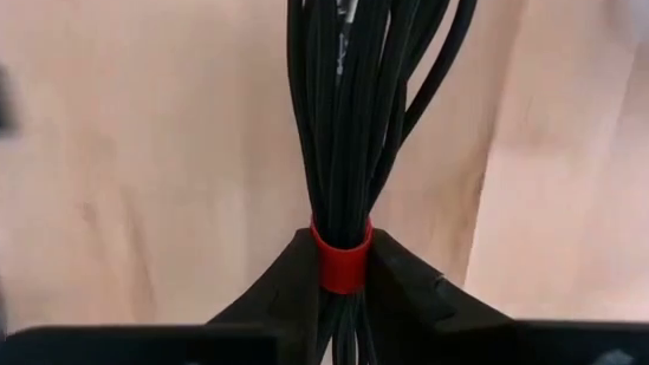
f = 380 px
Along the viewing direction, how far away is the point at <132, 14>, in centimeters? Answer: 12.5 centimeters.
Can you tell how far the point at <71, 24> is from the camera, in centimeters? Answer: 12.4 centimeters.
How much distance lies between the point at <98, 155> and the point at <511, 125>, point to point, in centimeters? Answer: 15.6 centimeters.
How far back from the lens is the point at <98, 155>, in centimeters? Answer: 13.9 centimeters.
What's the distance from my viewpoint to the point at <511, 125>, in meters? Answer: 0.148 meters.
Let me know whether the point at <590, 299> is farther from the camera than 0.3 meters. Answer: No.
